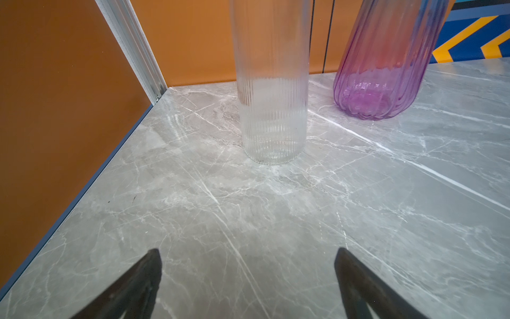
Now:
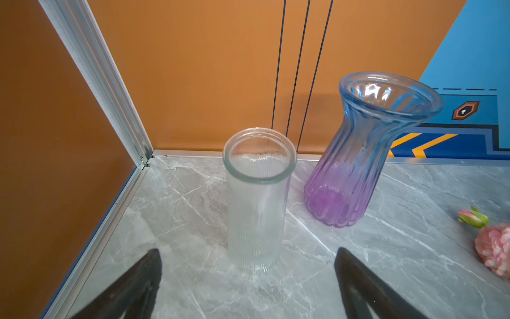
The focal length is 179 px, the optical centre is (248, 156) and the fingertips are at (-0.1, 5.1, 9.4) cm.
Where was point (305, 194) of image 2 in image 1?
[334, 97]
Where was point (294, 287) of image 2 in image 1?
[324, 173]
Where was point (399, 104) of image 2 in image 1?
out of view
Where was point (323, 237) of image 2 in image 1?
[360, 130]
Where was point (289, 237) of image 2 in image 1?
[316, 134]
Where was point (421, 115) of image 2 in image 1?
out of view
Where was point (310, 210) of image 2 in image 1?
[341, 109]
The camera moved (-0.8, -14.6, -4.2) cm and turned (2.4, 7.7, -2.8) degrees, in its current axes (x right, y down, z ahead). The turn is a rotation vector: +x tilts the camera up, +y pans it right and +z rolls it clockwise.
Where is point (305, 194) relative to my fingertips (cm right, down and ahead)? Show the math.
In image 1: (334, 97)
Lens distortion: small
With the camera's turn undone = (334, 97) rotated by (-2.4, -7.7, 2.8) degrees = (308, 111)
Disparity in y = 111 - 194 = -83 px
Pixels from centre = 111 - 156 = -45 px
Depth = (focal length * move down - pixels from centre * move ahead) / disparity = (179 * (-14.6) - (-45) * (-4.2)) / (-83) = (-2613.4 - 189) / (-83) = -2802.4 / (-83) = 33.8 cm
Right of the camera ~ 10.7 cm
Down from the camera ~ 6.8 cm
From the fingertips = (right, down, depth) - fingertips = (10.7, 6.8, 33.8) - (-0.1, 5.1, 9.4) = (10.8, 1.7, 24.4) cm
Between the fingers? no
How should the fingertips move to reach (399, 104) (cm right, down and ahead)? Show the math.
In image 1: out of view, so can't triangulate
Estimated depth ~ 22.0 cm
Right of the camera ~ 18.6 cm
Down from the camera ~ -6.0 cm
From the fingertips = (right, down, depth) - fingertips = (18.6, -6.0, 22.0) - (-0.1, 5.1, 9.4) = (18.7, -11.1, 12.6) cm
Between the fingers? no
